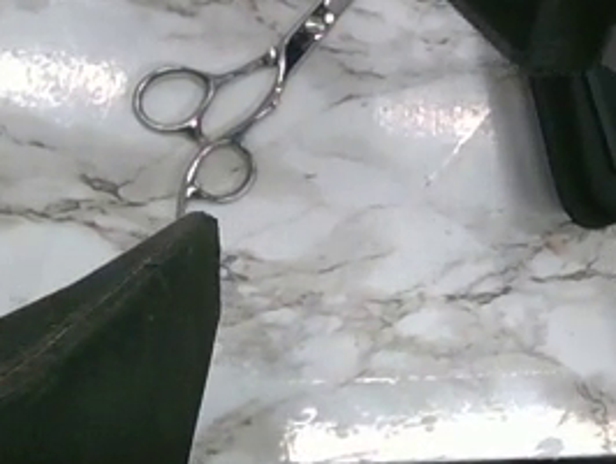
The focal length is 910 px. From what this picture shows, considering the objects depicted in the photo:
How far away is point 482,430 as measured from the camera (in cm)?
38.6

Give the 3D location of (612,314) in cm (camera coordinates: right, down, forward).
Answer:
(13.7, 3.8, 40.2)

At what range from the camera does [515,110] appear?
0.388 meters

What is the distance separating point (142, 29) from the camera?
349mm

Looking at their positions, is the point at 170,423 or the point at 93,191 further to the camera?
the point at 93,191

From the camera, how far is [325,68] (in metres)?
0.367

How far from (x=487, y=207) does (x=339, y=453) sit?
116 mm

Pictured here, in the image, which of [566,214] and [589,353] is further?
[589,353]

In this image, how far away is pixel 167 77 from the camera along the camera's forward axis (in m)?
0.352

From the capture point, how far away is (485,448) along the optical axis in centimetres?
38.6

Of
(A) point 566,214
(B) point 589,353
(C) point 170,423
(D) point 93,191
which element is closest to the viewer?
(C) point 170,423

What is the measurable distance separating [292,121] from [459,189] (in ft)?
0.251

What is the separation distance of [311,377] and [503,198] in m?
0.110

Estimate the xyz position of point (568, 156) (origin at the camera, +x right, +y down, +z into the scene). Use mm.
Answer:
(108, -31, 367)

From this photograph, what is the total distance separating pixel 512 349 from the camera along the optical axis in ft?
1.276

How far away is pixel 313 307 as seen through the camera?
367 mm

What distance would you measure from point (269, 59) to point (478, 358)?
0.151 m

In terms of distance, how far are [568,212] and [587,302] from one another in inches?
2.03

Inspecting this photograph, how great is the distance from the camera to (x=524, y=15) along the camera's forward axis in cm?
20.1

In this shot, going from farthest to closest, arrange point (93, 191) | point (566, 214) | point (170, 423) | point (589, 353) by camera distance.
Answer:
1. point (589, 353)
2. point (566, 214)
3. point (93, 191)
4. point (170, 423)

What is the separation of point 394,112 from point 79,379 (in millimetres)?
287

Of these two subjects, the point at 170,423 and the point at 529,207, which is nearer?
the point at 170,423

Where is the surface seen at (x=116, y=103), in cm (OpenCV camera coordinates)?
(-6.9, -4.8, 34.8)
